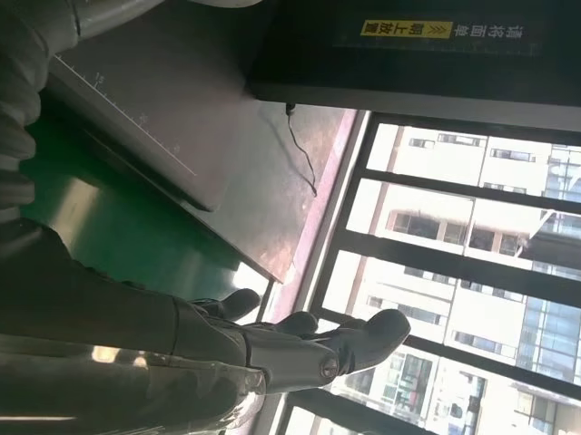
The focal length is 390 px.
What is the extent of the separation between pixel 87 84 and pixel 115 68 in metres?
0.03

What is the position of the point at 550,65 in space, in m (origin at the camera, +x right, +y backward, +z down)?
(0.237, -0.347, -0.138)

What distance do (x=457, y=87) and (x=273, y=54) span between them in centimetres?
20.6

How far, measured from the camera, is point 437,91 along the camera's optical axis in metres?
0.37

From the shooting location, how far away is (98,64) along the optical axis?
0.28m

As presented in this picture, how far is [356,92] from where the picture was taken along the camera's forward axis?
40.5 centimetres

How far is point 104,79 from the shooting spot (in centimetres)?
28.2

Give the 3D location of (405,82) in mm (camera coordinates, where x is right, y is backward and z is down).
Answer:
(115, -388, -136)

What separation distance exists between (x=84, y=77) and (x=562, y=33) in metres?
0.41

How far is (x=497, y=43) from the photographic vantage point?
14.59 inches

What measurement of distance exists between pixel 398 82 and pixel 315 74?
0.09m

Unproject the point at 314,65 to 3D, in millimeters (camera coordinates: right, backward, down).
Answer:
(27, -429, -167)

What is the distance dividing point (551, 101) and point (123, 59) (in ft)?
1.17

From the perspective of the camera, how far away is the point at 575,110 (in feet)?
1.09

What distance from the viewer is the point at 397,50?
403 mm

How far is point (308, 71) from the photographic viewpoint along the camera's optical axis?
1.407 ft

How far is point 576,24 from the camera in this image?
0.35 meters
